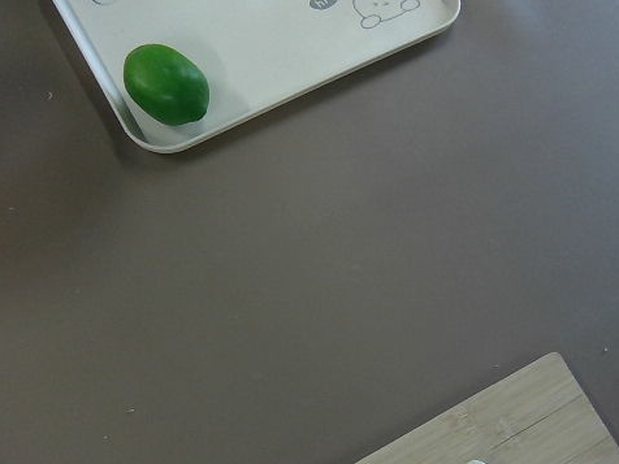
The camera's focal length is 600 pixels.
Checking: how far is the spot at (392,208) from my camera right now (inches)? It's 18.3 inches away.
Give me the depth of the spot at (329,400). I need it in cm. 40.4 centimetres, roughly.
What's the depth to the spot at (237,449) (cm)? 38.9 centimetres from the camera.
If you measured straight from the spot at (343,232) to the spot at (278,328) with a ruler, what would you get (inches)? About 3.5 inches, straight-line.
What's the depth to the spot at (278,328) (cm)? Somewhere near 42.2 centimetres.
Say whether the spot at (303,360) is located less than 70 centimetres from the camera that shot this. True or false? true
